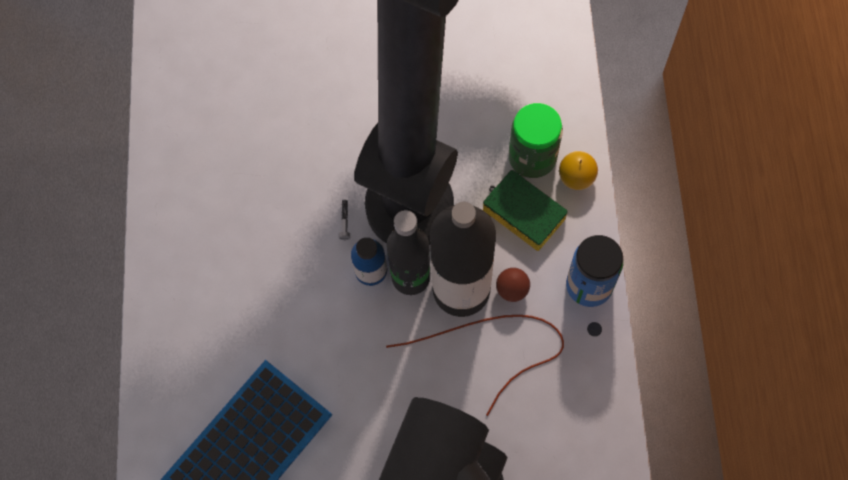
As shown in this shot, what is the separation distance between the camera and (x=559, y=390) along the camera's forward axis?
1.669 m

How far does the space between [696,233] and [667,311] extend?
7.54 inches

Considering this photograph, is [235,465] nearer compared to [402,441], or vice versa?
[402,441]

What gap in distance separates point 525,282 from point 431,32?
512mm

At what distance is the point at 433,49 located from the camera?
52.12 inches

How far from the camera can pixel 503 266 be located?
173.8 cm

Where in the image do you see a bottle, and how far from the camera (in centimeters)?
(408, 255), 158.0 centimeters

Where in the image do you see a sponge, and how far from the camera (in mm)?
(524,210), 1735 mm

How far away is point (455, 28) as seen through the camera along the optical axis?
188.7cm

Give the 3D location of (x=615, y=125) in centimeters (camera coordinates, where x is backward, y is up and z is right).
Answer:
(-278.8, 28.1, 46.9)

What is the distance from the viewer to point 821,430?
1832 mm

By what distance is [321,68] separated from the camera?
1.866 metres

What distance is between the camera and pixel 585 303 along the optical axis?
1694 mm

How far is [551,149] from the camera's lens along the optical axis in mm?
1697

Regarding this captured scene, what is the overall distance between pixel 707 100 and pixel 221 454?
1.332m

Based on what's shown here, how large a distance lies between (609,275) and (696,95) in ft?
3.422

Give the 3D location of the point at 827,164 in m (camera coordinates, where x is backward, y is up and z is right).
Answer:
(-1.729, 0.115, 0.614)

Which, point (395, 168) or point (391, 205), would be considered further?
point (391, 205)

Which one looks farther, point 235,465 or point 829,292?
point 829,292
